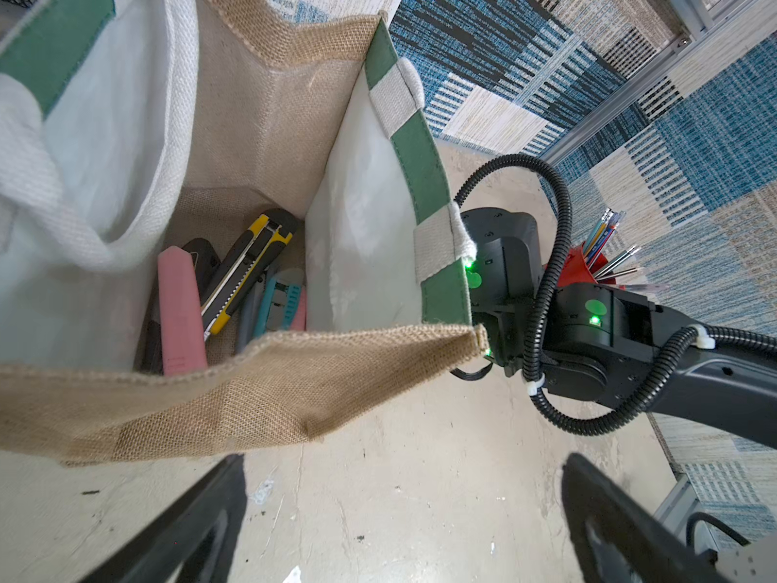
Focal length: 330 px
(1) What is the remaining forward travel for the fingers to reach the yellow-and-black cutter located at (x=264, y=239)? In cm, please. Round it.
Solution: around 26 cm
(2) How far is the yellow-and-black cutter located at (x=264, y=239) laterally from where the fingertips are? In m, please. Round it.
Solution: left: 0.15 m
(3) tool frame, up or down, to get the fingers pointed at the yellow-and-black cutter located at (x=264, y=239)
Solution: down
